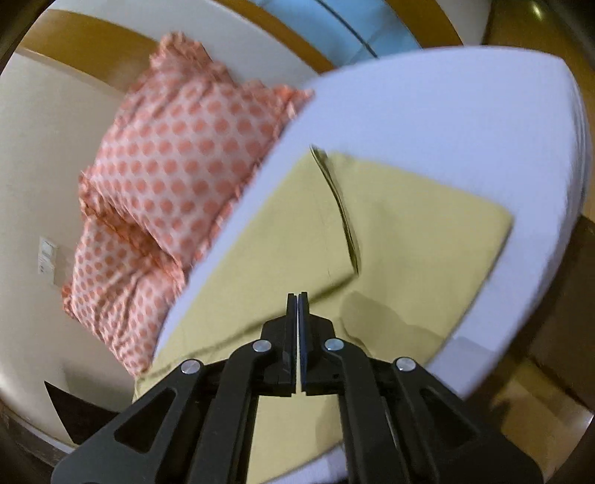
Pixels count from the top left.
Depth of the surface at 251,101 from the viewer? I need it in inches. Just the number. 14.7
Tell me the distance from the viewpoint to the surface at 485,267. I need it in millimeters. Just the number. 81
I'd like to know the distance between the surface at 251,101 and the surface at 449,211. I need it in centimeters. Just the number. 40.3
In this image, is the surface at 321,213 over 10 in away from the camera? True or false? False.
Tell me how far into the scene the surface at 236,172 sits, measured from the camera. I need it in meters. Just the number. 0.385
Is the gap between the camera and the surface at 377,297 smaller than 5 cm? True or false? False.
